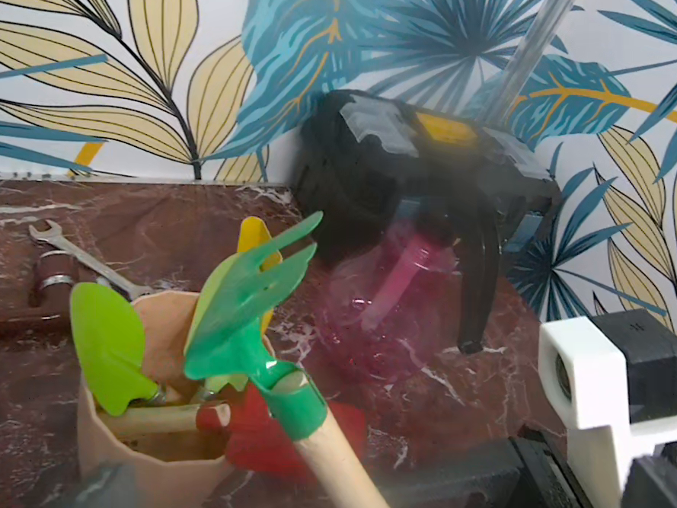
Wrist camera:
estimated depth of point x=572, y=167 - 0.858 m.
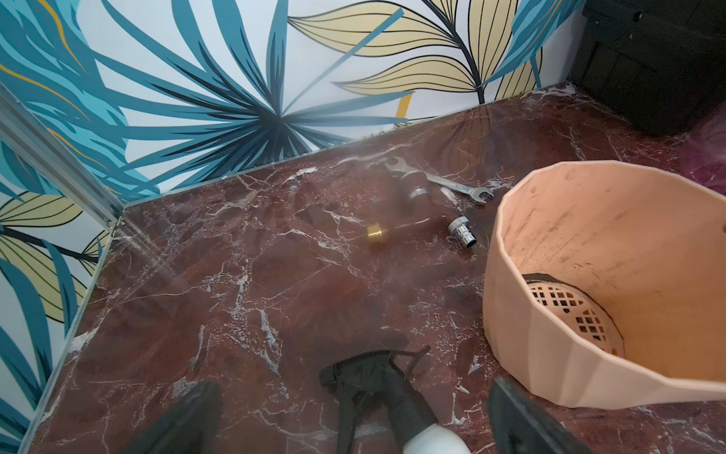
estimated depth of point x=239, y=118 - 0.425 m.
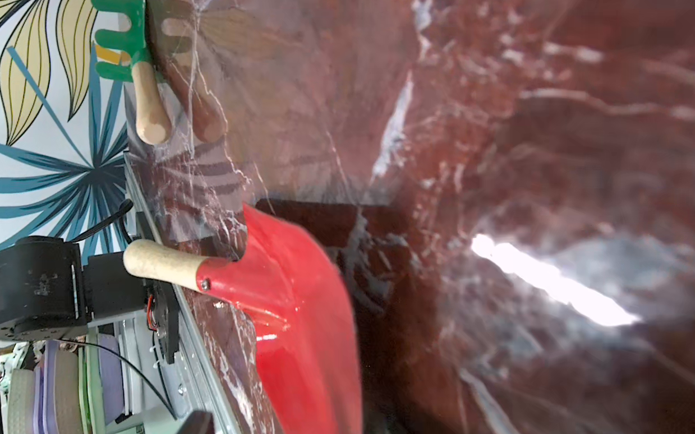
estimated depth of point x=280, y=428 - 0.160 m.
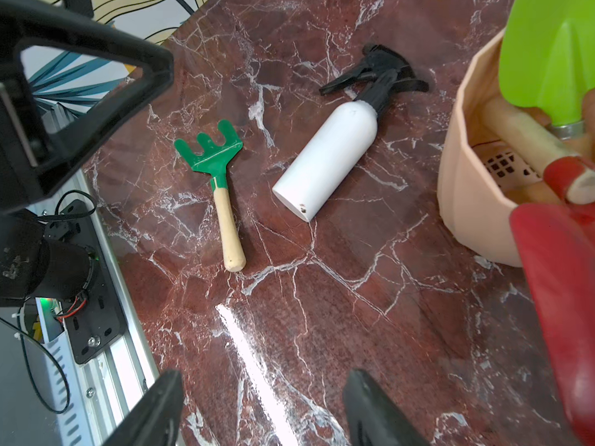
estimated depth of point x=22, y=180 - 0.087 m.
